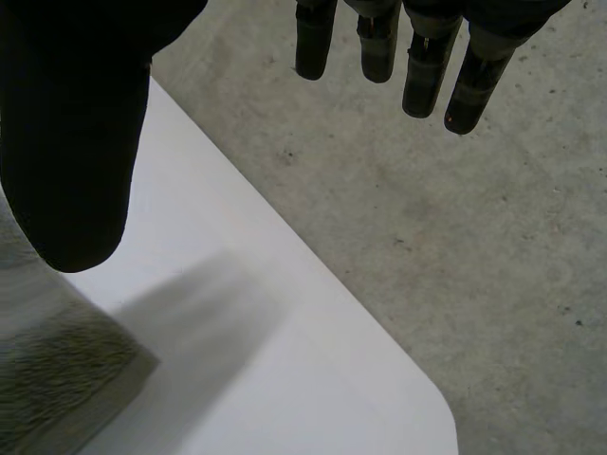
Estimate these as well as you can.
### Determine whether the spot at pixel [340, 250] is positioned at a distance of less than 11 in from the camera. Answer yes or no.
No.

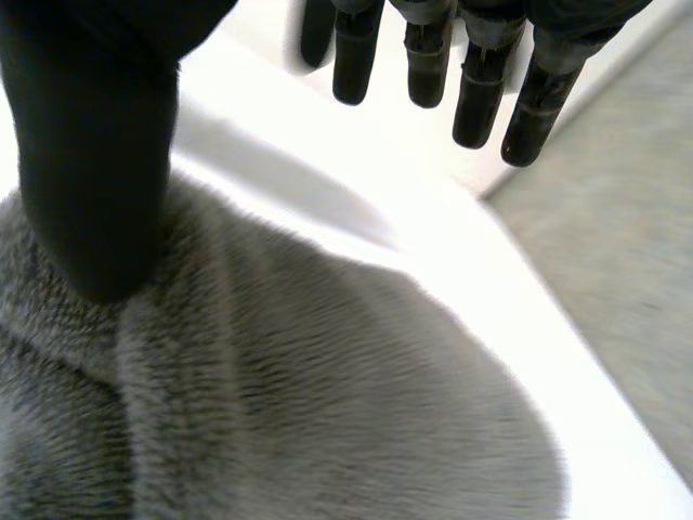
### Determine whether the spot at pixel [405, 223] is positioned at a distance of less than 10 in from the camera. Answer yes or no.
No.

